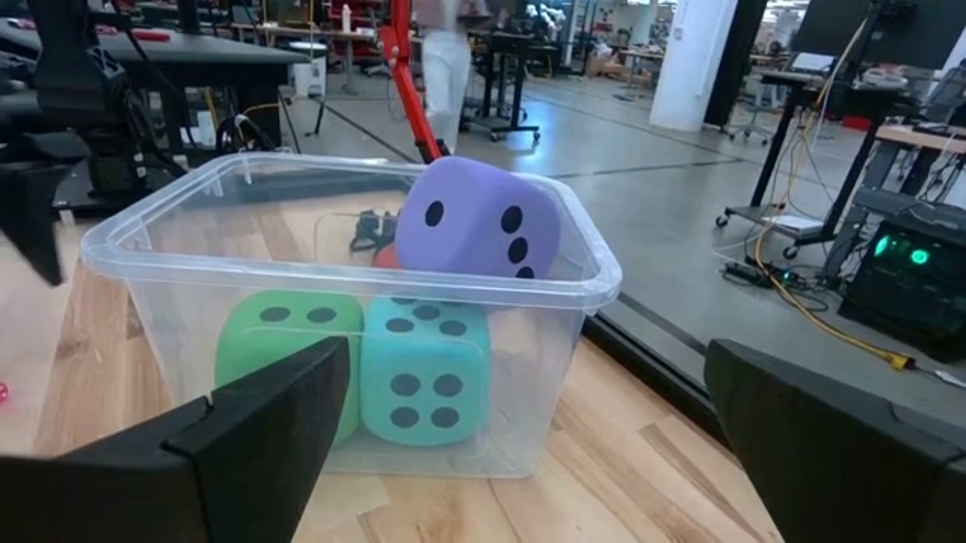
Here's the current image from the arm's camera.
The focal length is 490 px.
**If the arm adds an item to the right end of the row formed by the green die at (283, 319) and the purple-blue die at (477, 227), which one does it go next to, the green die at (283, 319) or the purple-blue die at (477, 227)?**
the purple-blue die

**Sweeping the gripper from the image's right edge toward its left edge, which object does it meet first, the purple-blue die at (477, 227) or the green die at (283, 319)?**
the purple-blue die

**Which direction, left or right, do you sweep the cyan die at (424, 364) to get it farther from the gripper, as the camera sees it?**
left

**Going from the bottom of the image toward the top, which do you get to later: the cyan die at (424, 364) or the purple-blue die at (477, 227)?**
the purple-blue die

